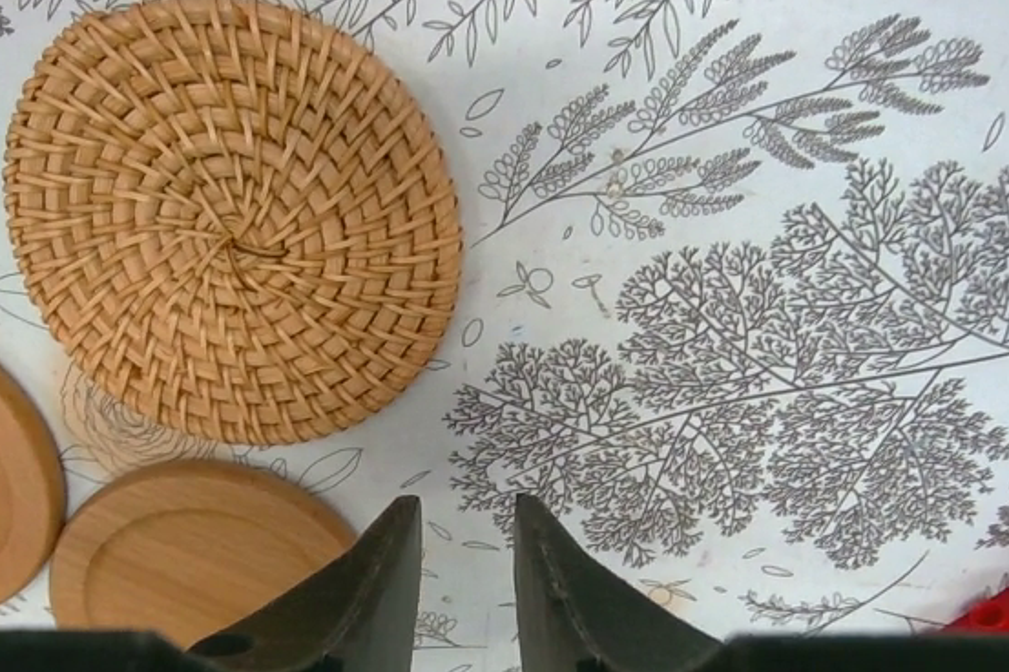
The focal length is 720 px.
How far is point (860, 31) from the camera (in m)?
0.145
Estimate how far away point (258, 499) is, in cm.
18.0
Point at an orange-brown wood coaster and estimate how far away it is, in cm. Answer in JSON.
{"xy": [230, 198], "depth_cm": 15.2}
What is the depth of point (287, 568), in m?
0.190
